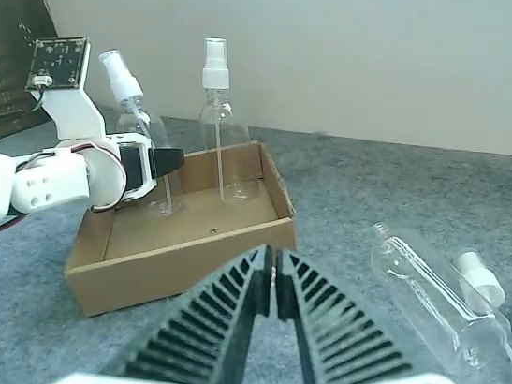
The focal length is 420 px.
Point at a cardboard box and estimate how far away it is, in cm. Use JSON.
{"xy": [131, 257], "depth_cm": 27.4}
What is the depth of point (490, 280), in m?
0.259
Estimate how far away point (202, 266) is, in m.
0.291
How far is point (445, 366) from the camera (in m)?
0.231
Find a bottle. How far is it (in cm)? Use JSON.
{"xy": [225, 133], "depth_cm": 36.9}
